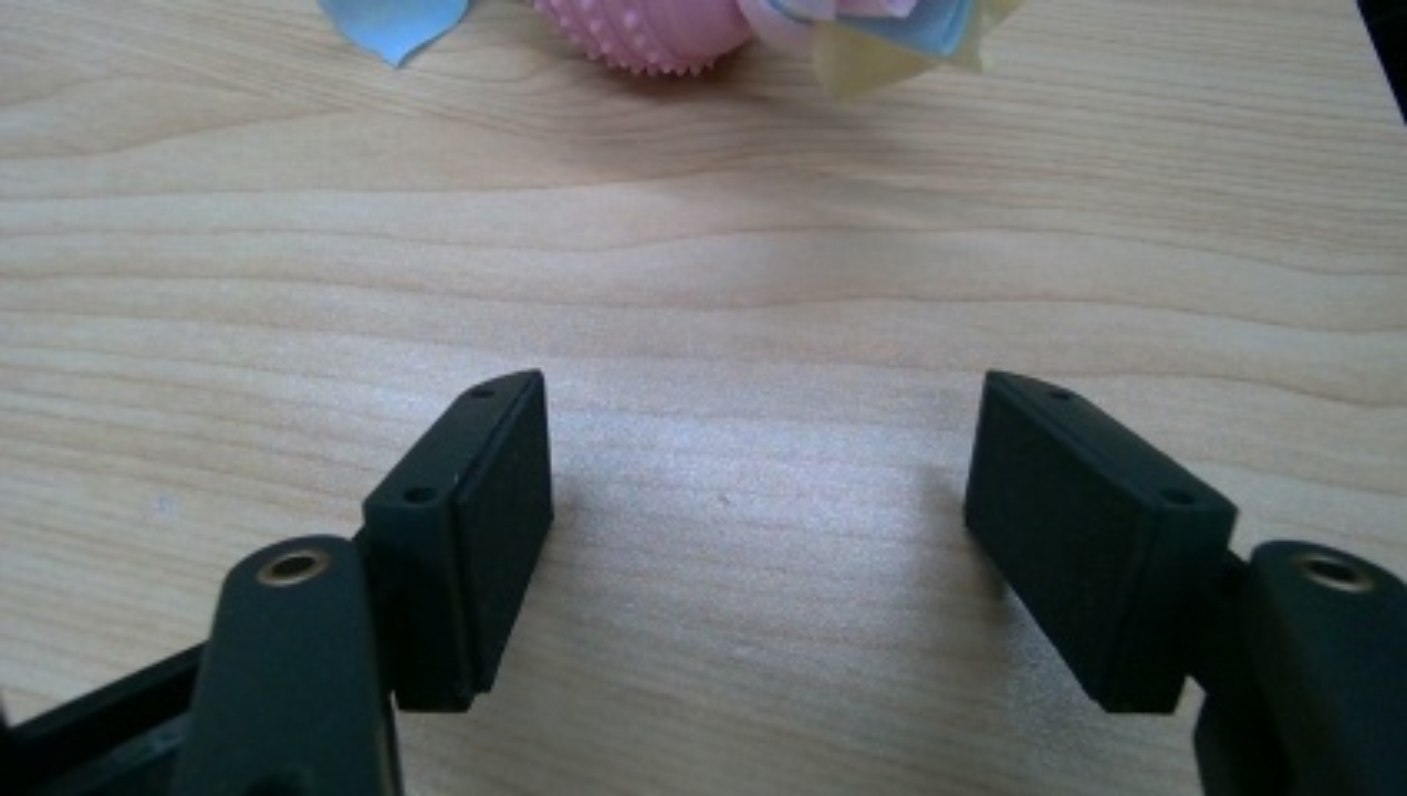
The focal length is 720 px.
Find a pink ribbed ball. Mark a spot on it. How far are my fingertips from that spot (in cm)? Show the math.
Where the fingertips would meet: at (759, 439), depth ≈ 11.2 cm
Pink ribbed ball: at (658, 38), depth ≈ 13.1 cm
Ahead = object depth - fingertip depth = 13.1 - 11.2 = 1.9 cm
Right of the fingertips ≈ -1.7 cm
Down from the fingertips ≈ -7.2 cm
Total distance = √(ahead² + right² + down²) = √(1.9² + (-1.7)² + (-7.2)²) = 7.6 cm
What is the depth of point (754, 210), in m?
0.13
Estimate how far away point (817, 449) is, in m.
0.11
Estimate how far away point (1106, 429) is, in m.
0.07
